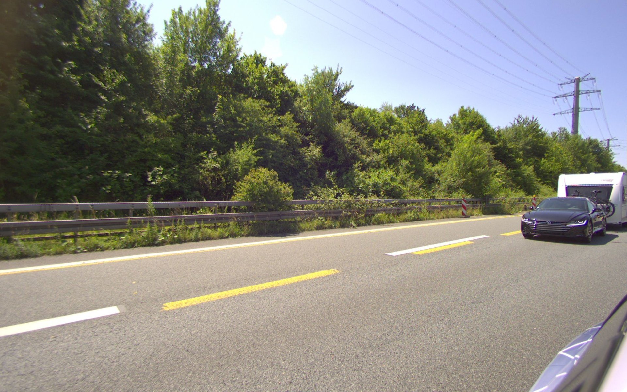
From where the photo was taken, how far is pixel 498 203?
25.5 meters

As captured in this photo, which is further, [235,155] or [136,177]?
[235,155]

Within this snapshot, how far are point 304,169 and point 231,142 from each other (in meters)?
4.21

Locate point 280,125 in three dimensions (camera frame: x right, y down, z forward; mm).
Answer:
(-1710, -3857, 19442)

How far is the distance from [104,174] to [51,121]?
12.9 ft

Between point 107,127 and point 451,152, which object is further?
point 451,152

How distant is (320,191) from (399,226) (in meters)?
4.71

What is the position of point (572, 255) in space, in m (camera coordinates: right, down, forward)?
(6.35, 1.47, 7.82)

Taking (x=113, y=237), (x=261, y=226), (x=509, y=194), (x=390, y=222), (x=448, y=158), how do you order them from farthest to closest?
(x=448, y=158) → (x=509, y=194) → (x=390, y=222) → (x=261, y=226) → (x=113, y=237)

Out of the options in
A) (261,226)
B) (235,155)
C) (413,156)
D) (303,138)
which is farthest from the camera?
(413,156)

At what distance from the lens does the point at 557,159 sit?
52.5m

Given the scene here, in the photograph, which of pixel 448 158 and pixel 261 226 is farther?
pixel 448 158

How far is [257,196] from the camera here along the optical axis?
11857 millimetres

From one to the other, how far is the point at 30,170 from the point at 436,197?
2348 cm

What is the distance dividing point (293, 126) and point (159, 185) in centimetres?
962

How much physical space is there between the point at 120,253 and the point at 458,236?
33.4 ft

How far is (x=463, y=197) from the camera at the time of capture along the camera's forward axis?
21.0 meters

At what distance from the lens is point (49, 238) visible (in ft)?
26.3

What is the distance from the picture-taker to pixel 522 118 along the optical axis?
6039 cm

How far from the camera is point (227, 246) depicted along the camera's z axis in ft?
29.3

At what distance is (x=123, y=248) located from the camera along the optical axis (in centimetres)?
880

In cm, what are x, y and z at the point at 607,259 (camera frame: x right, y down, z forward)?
(681, 147, 741)

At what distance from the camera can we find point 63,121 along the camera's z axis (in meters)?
13.7
